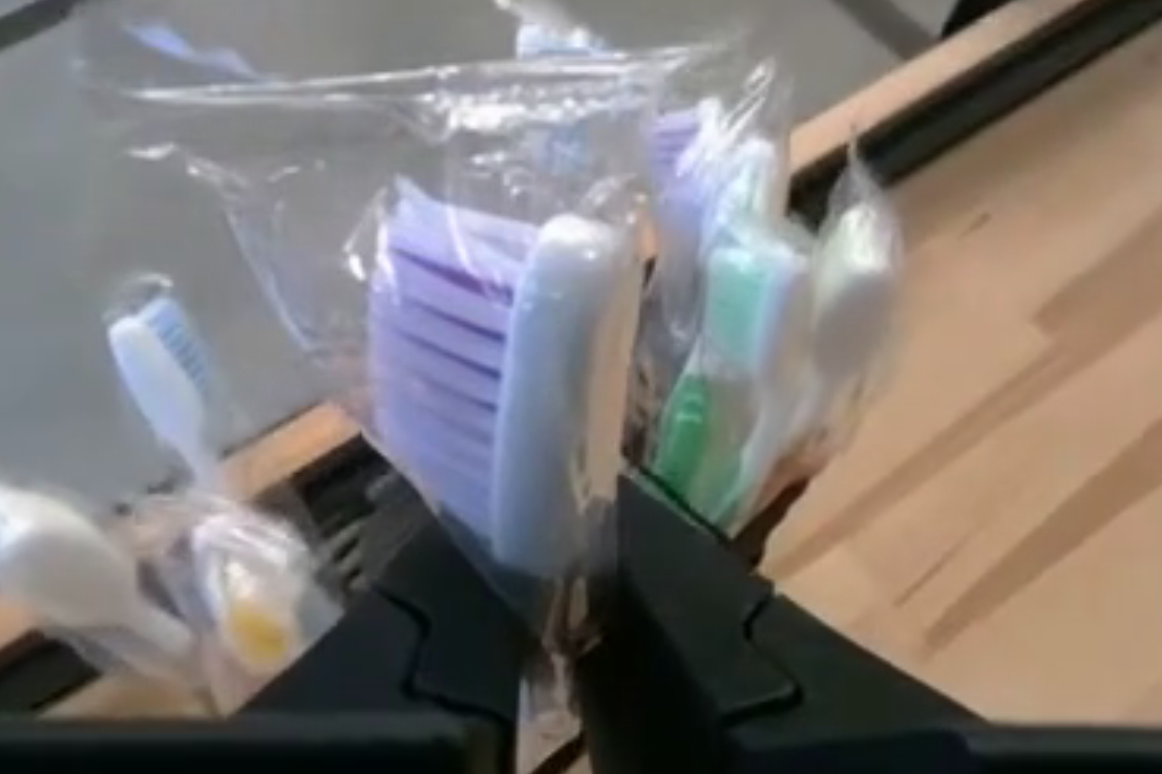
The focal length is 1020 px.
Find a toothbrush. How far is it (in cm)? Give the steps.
Position in the image: (155, 338)
Edge pixels: (145, 416), (215, 381)
Size in the image = √((215 - 145)² + (416 - 381)²) = 78 px
Physical size ≈ 1.6 cm
Depth = focal length · physical size / size in the image = 1020 · 1.6 / 78 = 20.9 cm
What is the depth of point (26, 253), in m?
1.45
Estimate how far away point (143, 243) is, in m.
1.44
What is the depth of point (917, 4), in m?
1.57
